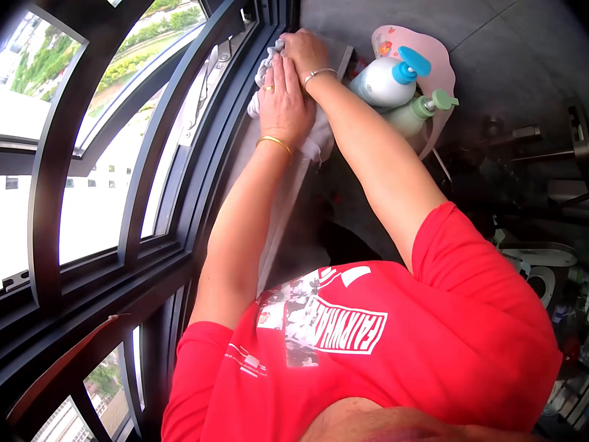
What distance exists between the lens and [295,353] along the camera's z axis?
0.190m

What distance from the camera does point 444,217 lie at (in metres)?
0.182

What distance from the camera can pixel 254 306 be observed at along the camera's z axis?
10.34 inches

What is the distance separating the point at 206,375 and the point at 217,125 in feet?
1.179

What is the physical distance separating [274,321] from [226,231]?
124mm

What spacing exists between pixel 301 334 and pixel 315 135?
0.314 metres

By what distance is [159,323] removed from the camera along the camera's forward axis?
14.31 inches

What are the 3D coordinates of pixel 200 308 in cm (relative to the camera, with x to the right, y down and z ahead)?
(-10.8, 10.0, 23.1)

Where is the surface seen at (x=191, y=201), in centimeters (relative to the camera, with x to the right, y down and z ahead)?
(-17.7, -3.5, 36.2)

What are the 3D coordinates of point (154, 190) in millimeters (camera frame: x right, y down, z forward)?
(-265, -59, 370)

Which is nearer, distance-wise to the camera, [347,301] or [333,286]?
[347,301]

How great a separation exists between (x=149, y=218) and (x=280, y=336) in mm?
331

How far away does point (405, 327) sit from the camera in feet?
0.514

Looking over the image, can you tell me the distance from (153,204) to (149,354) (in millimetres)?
308

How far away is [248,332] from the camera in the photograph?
216 millimetres

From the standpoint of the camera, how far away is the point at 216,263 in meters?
0.259

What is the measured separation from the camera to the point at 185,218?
1.192ft

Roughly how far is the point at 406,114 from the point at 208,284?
379 mm

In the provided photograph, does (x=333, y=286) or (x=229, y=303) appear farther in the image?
(x=333, y=286)

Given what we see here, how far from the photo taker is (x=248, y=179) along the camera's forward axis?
0.311 meters
